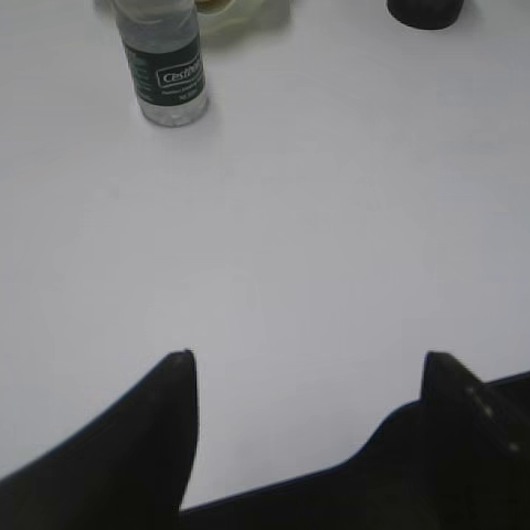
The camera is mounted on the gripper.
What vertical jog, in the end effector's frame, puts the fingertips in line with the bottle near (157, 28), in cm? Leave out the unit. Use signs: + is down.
-7.7
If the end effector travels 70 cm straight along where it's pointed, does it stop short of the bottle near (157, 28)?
no
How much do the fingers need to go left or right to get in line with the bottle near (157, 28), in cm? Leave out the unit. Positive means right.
-9.8
